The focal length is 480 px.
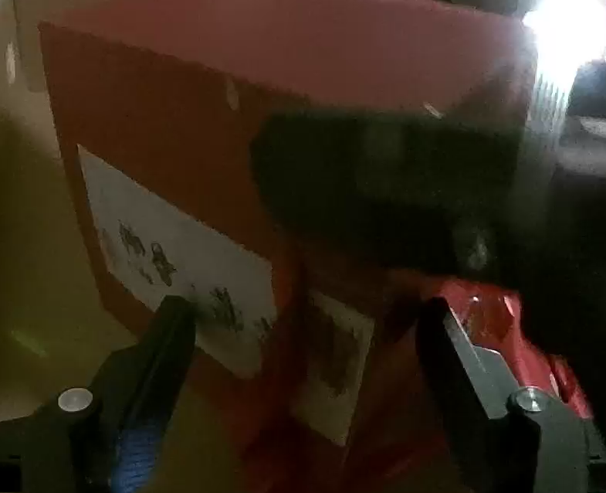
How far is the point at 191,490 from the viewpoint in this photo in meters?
0.232

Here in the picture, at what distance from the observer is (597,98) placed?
0.109 m

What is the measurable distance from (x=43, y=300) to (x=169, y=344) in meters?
0.215

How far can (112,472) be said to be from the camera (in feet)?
0.218

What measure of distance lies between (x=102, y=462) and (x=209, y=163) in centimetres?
6.0

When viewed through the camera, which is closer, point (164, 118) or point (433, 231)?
point (433, 231)

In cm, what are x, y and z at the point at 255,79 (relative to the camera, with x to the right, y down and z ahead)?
(-0.8, -2.8, 7.7)

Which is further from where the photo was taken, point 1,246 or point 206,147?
point 1,246

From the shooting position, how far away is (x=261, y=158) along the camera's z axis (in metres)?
0.071

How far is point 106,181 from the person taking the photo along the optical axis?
0.426 ft

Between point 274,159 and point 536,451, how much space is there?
0.208 feet

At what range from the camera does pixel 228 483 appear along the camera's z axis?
23.8 cm

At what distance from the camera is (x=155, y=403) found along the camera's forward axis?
8.8cm

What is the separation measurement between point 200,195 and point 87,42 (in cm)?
5.0

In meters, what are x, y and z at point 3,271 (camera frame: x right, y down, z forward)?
(-0.194, 0.022, 0.267)

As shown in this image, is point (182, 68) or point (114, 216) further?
point (114, 216)

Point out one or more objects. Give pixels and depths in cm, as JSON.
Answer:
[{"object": "white label", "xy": [170, 245], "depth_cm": 12.1}]

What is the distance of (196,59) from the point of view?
8.3 centimetres
